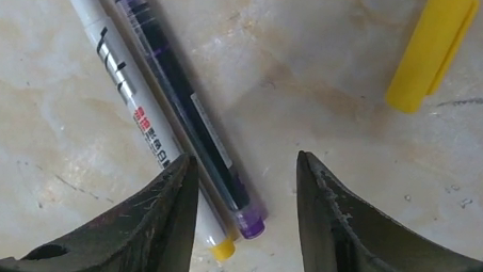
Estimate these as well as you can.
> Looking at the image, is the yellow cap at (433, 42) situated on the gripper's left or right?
The yellow cap at (433, 42) lies to the gripper's right.
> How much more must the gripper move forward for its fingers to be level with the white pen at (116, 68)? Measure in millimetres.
In the pointing direction, the distance still to close between the jaws and the white pen at (116, 68) is 30 millimetres.
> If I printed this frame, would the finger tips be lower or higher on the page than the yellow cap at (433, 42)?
The finger tips are lower in the frame.
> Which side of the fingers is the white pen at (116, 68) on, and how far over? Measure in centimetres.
The lateral shift required before the jaws line up with the white pen at (116, 68) is 5 centimetres left.
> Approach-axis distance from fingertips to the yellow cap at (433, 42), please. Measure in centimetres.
Counting only the direction the gripper points, the yellow cap at (433, 42) is ahead of the jaw tips by 2 centimetres.
